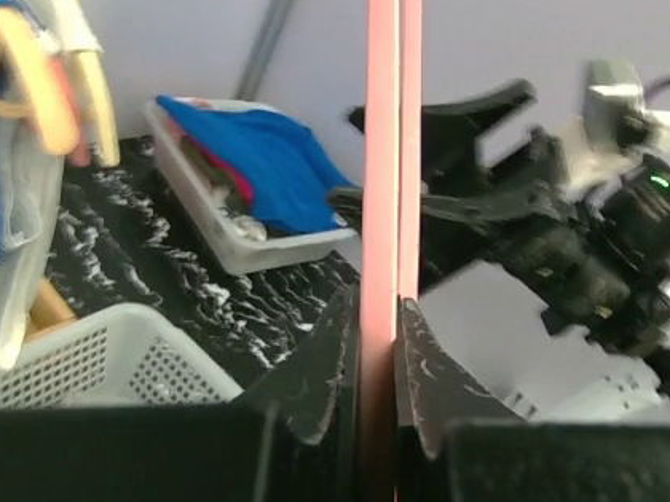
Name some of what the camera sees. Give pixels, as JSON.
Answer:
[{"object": "bare pink hanger", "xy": [385, 75]}]

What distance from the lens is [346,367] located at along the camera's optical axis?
3.92 inches

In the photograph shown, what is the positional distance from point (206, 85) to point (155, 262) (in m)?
0.392

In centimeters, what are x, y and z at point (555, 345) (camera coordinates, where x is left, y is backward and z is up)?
(-34.9, -96.2, -14.9)

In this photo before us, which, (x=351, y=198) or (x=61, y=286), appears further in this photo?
(x=61, y=286)

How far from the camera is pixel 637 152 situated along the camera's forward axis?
32.6 centimetres

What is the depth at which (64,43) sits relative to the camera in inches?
15.51

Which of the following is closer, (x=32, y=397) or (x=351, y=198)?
(x=351, y=198)

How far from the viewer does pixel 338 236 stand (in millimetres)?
972

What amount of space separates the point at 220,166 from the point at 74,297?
25.9cm

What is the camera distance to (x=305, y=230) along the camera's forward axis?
0.937 m

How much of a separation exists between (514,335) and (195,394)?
0.539 meters

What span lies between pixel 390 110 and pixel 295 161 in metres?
0.958

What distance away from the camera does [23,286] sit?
53.1cm

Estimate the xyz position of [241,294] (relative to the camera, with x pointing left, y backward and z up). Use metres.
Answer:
(0.136, -0.935, -0.063)

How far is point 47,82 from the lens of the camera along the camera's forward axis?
384 mm

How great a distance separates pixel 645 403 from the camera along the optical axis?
0.633 meters
